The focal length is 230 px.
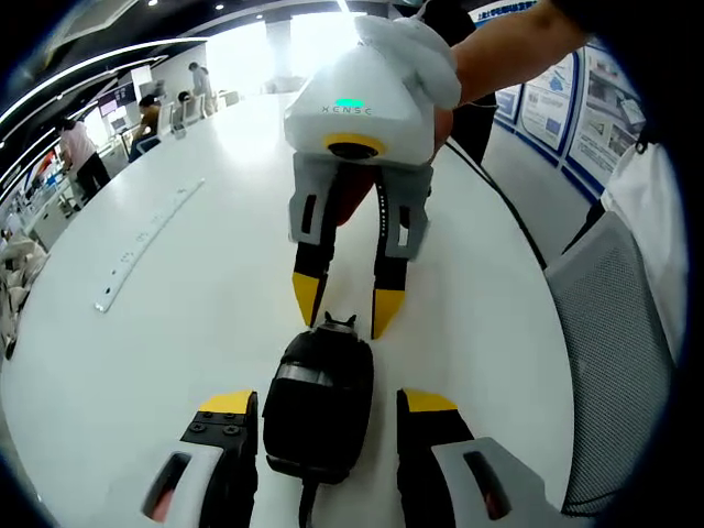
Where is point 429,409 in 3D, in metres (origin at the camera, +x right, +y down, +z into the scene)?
(0.036, 0.052, 0.077)

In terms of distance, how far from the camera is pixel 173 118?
192.5 cm

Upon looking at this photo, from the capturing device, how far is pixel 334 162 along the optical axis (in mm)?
135

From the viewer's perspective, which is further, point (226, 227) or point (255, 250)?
point (226, 227)

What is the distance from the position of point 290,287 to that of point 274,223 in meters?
0.101

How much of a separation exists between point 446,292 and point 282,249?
0.583 ft

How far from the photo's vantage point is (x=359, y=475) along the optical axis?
119 millimetres

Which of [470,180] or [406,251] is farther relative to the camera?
[470,180]

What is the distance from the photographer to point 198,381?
0.512ft

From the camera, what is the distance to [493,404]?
5.71 inches

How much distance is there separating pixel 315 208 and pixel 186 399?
183 millimetres

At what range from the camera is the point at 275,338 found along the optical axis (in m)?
0.185

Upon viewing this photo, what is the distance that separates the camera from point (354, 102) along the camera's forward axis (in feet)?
0.224

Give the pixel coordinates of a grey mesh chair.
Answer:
[617, 362]

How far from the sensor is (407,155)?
9.8 centimetres

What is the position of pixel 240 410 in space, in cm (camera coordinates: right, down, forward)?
(-4.3, 5.8, 8.4)

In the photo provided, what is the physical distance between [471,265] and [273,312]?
220 millimetres
